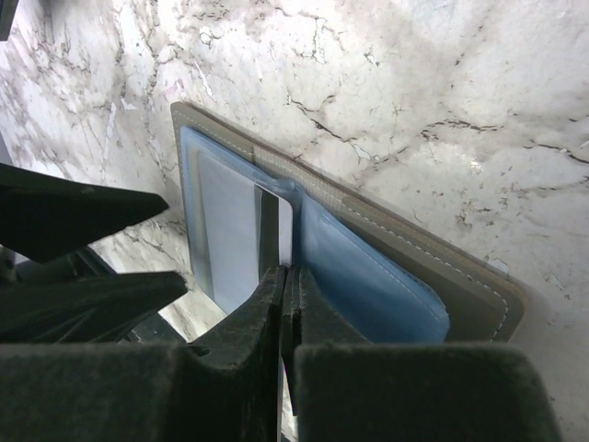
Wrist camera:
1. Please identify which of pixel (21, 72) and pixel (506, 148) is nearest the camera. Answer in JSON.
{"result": "pixel (506, 148)"}
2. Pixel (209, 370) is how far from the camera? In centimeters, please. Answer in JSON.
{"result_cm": 4.3}
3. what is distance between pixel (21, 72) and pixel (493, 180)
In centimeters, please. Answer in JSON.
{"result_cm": 43.5}
